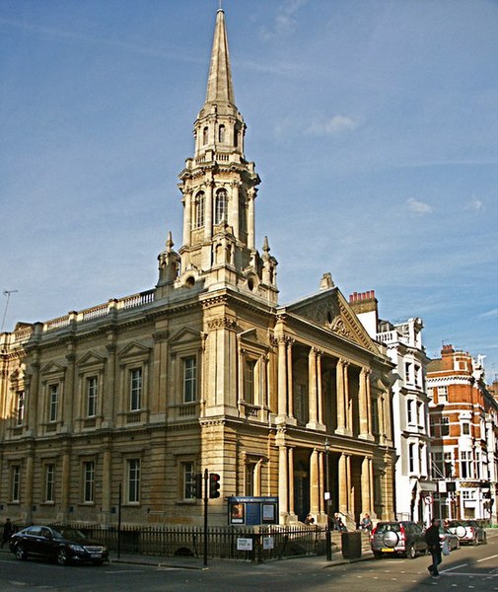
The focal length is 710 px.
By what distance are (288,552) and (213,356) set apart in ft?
34.8

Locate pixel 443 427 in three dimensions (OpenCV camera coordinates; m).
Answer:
(18.94, 12.84, 69.12)

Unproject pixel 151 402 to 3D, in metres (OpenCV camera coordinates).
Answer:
(-5.51, 5.99, 40.03)

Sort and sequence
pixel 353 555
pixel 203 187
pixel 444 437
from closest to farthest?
pixel 353 555 < pixel 203 187 < pixel 444 437

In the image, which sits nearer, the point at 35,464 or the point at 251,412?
the point at 251,412

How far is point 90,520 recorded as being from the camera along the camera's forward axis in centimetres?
4194

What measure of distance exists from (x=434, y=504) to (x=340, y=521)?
24.9 metres

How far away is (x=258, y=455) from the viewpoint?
38.3 metres

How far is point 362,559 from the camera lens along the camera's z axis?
31.7 metres

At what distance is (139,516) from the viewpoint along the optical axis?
3900 centimetres

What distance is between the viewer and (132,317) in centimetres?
4234

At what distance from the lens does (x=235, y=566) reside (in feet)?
93.1

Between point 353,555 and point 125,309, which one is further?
point 125,309

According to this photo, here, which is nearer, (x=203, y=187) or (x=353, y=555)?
(x=353, y=555)

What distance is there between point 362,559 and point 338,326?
18.6 m

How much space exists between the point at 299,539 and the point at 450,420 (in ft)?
130

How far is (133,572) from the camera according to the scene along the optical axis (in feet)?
86.6

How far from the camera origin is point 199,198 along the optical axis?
46312mm

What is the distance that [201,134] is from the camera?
4834cm

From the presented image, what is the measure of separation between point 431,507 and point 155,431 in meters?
31.0

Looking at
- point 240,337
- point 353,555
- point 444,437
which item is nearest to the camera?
point 353,555

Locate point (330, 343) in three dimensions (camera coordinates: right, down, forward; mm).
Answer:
(5321, 3109, 46094)

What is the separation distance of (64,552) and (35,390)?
22.0 m
